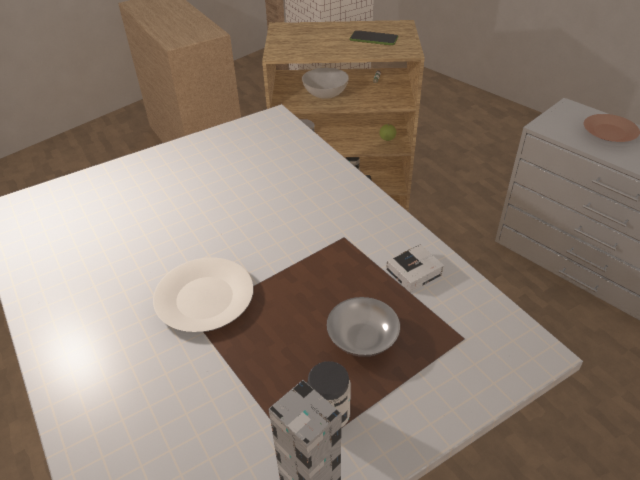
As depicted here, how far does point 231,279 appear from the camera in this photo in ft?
3.777

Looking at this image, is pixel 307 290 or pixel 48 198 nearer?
pixel 307 290

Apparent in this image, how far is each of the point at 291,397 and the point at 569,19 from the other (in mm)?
2913

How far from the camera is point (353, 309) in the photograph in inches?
42.25

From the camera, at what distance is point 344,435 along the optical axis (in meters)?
0.909

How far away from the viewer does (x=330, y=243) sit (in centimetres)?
123.7

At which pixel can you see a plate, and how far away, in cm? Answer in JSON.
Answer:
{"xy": [203, 294], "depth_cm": 112.9}

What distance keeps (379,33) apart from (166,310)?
4.271 feet

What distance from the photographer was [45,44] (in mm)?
2991

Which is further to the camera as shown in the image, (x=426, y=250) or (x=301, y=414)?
(x=426, y=250)

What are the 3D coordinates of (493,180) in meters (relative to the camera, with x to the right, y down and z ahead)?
(0.867, -0.297, 2.862)

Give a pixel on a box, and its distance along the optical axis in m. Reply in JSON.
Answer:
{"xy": [415, 267], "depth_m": 1.139}

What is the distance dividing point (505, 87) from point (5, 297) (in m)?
3.039

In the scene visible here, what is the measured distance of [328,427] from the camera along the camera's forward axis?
2.283 feet

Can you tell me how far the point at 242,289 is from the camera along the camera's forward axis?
1125 mm

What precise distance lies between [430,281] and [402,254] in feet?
0.256

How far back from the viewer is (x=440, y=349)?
3.359 ft

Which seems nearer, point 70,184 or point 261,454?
point 261,454

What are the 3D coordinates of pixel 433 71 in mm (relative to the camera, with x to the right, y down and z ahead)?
(740, -1098, 3732)
